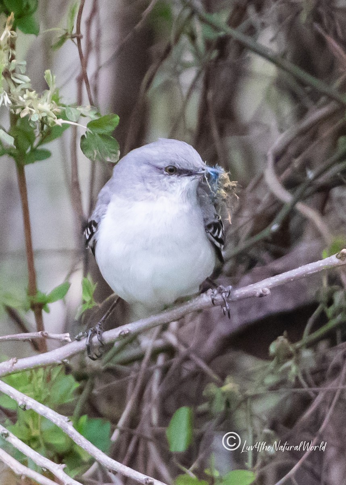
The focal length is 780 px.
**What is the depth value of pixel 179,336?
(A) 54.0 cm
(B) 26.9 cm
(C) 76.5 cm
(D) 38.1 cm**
(A)

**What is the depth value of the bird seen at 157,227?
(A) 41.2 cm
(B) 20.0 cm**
(A)

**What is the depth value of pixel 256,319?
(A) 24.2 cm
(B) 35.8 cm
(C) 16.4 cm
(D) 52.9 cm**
(D)

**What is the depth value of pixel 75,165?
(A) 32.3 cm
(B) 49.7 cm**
(B)

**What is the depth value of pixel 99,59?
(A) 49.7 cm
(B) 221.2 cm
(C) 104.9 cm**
(A)

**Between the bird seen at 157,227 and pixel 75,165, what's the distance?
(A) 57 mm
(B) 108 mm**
(B)

